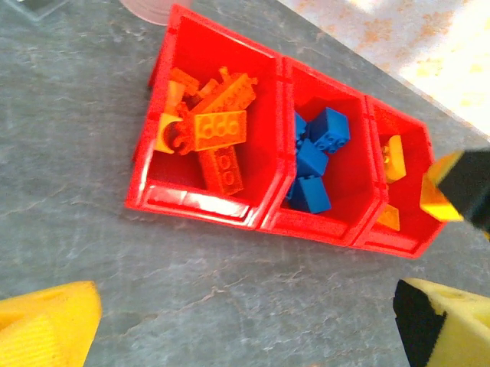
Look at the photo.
Left or right: which way must the jaws travel to line up with the one-stud blue brick near <329, 128>? Format: JSON
Answer: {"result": "right"}
Tell me how much farther the gripper must advance to line up with the one-stud blue brick near <329, 128>. I need it in m. A rough figure will do. Format: JSON
Answer: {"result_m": 0.27}
